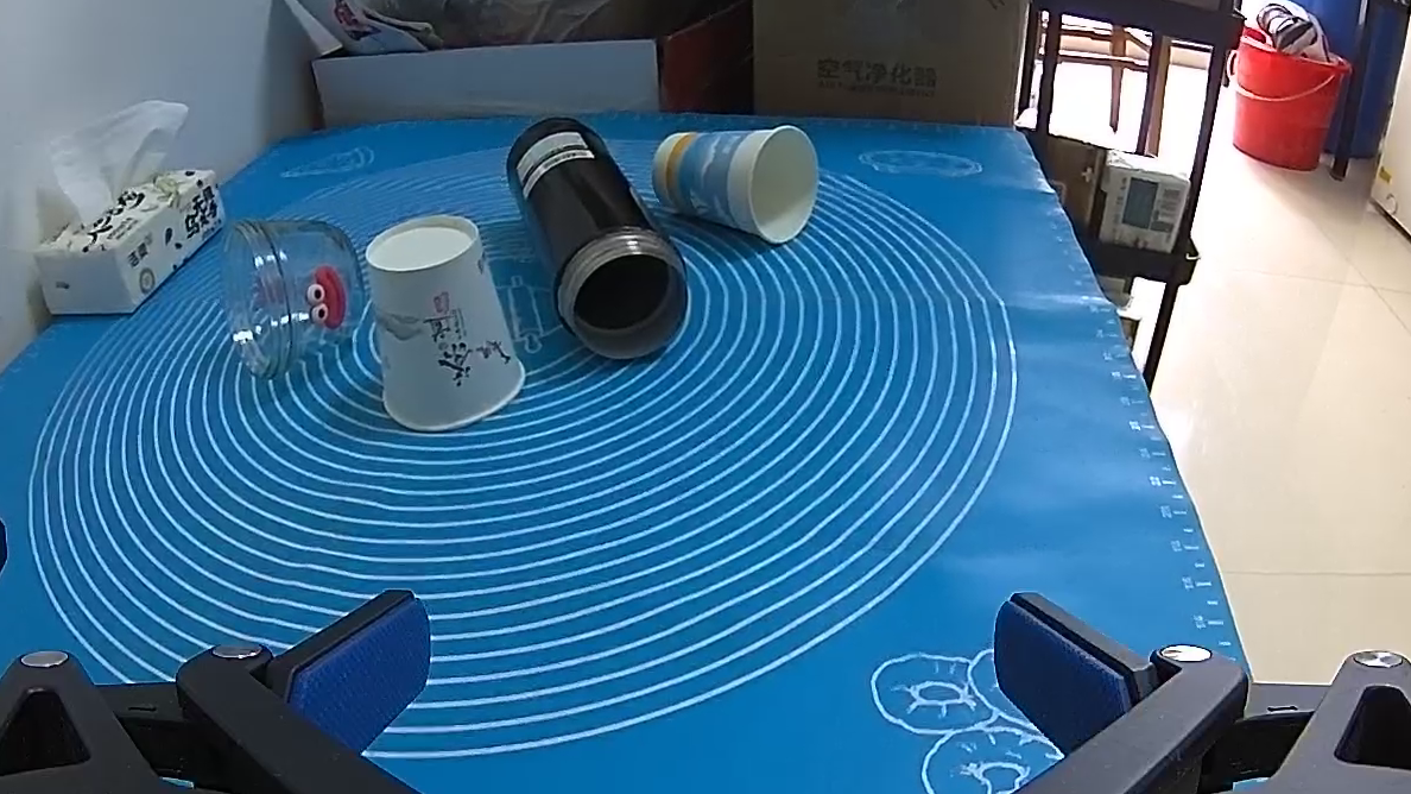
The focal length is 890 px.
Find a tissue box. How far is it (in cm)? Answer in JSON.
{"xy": [106, 265], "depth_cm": 46.7}
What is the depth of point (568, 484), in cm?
35.5
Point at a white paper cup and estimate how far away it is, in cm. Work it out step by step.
Pixel: (448, 361)
Edge pixels: (401, 224), (465, 423)
Size in the image = √((465 - 401)² + (423 - 224)²) = 209 px
Real size ≈ 9.4 cm
Depth = focal length · real size / size in the image = 890 · 9.4 / 209 = 40.0 cm
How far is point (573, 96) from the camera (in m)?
0.737
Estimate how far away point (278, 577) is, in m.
0.310
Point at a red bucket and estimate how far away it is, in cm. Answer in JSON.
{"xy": [1286, 94], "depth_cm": 183.7}
